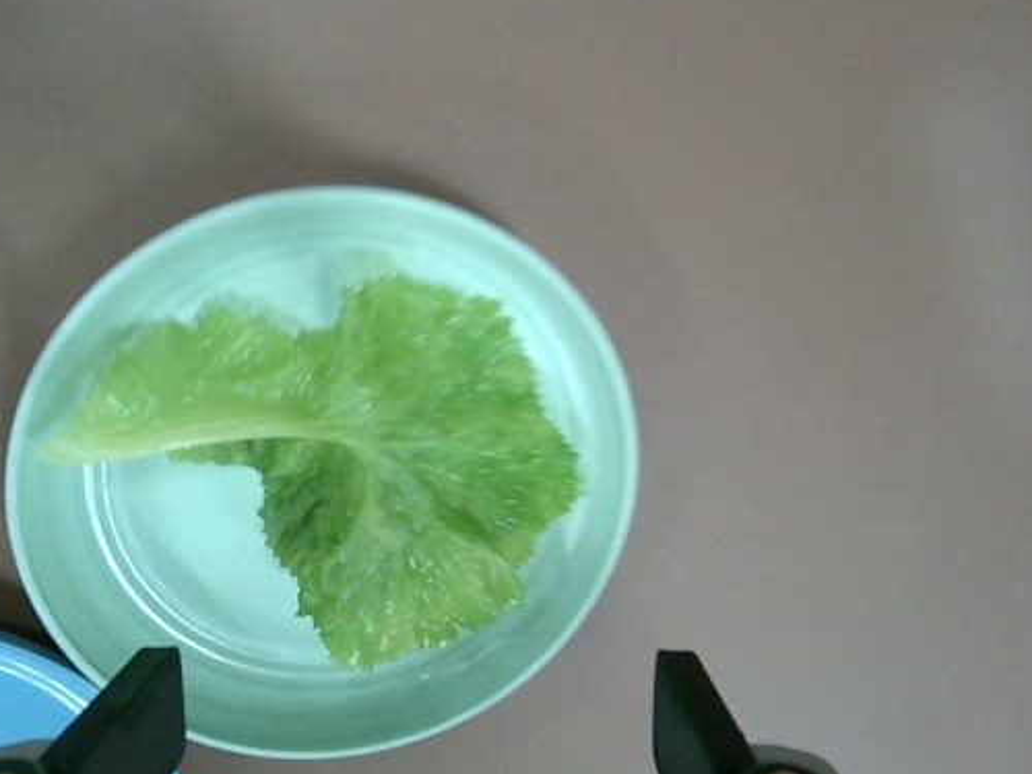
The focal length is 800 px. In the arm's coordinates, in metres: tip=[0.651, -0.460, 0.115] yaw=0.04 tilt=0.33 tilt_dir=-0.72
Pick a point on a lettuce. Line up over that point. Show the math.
Lettuce: at (401, 440)
Going straight down, the gripper lands at: (359, 486)
Offset right in the picture ≈ 0.016 m
Offset up in the picture ≈ 0.014 m
Picture right, in the arm's axes = (cos(yaw), sin(yaw)) = (cos(0.04), sin(0.04)) = (0.999, 0.040)
Picture up, in the arm's axes = (-sin(yaw), cos(yaw)) = (-0.040, 0.999)
Move = offset right × picture right + offset up × picture up = 0.016 × (0.999, 0.040) + 0.014 × (-0.040, 0.999) = (0.015, 0.015) m
Goal = tip + move = (0.651, -0.460) + (0.015, 0.015) = (0.666, -0.445) m
Distance to move = √(0.015² + 0.015²) = 0.021 m
Lined up already (within 0.02 m)? 0.021 ≥ 0.02, so no
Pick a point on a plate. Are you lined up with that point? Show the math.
Plate: at (139, 554)
Going straight down, the gripper lands at: (359, 486)
Offset right in the picture ≈ -0.073 m
Offset up in the picture ≈ -0.020 m
Picture right, in the arm's axes = (cos(yaw), sin(yaw)) = (cos(0.04), sin(0.04)) = (0.999, 0.040)
Picture up, in the arm's axes = (-sin(yaw), cos(yaw)) = (-0.040, 0.999)
Move = offset right × picture right + offset up × picture up = -0.073 × (0.999, 0.040) + (-0.020) × (-0.040, 0.999) = (-0.072, -0.023) m
Goal = tip + move = (0.651, -0.460) + (-0.072, -0.023) = (0.579, -0.483) m
Distance to move = √((-0.072)² + (-0.023)²) = 0.076 m
Lined up (within 0.02 m)? 0.076 ≥ 0.02, so no
